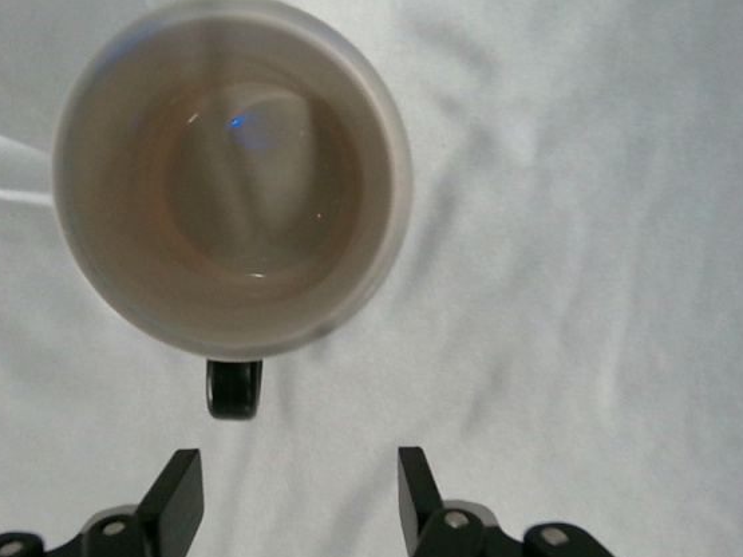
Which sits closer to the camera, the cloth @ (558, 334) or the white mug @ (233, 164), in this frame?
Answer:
the white mug
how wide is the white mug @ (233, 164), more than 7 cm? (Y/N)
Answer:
Y
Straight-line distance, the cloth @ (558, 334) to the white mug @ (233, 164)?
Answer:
16.5 cm
